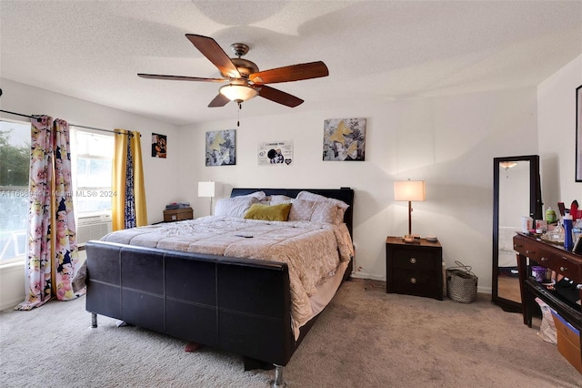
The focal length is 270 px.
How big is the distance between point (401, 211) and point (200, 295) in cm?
270

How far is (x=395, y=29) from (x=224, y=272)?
2085 millimetres

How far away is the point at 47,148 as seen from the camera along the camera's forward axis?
9.89ft

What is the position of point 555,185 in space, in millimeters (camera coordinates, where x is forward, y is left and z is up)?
(2590, -2528, 83)

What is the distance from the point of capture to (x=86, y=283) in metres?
2.41

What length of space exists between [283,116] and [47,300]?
367cm

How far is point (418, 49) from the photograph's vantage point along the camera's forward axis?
2215 mm

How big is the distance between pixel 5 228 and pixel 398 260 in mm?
4346

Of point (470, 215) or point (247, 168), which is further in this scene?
point (247, 168)

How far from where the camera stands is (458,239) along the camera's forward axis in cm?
332

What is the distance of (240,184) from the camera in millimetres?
4543

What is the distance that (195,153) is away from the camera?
492cm

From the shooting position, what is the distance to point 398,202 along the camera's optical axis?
3.56 meters

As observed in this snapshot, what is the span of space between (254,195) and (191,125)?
6.45 feet

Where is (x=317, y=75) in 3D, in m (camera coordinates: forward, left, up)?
(1.91, -0.19, 0.84)

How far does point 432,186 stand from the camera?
3424 mm

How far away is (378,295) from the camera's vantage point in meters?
3.09

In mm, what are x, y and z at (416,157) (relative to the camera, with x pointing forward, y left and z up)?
(3486, -1623, 474)

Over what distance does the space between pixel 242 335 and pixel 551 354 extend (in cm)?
223

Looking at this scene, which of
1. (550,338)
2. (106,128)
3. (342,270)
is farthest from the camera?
(106,128)

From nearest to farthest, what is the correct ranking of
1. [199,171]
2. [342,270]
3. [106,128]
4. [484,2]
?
[484,2] < [342,270] < [106,128] < [199,171]

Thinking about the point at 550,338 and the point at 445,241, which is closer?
the point at 550,338

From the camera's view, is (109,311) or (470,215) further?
(470,215)
